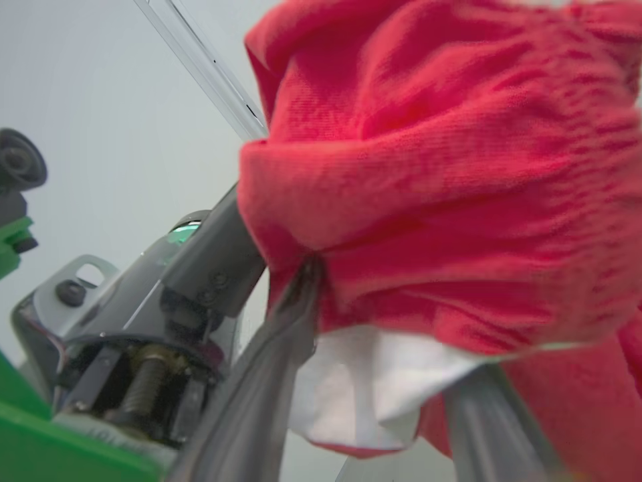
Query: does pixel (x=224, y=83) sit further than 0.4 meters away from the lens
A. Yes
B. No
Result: A. Yes
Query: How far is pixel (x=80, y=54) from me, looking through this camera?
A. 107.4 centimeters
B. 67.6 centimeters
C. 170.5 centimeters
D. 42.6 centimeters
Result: B. 67.6 centimeters
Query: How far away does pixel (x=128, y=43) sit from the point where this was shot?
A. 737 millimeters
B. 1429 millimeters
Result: A. 737 millimeters
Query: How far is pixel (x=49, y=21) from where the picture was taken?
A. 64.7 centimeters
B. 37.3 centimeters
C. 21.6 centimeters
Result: A. 64.7 centimeters
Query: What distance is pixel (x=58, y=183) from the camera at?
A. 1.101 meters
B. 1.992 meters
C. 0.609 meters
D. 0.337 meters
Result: C. 0.609 meters
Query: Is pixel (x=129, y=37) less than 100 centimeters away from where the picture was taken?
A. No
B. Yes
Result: B. Yes
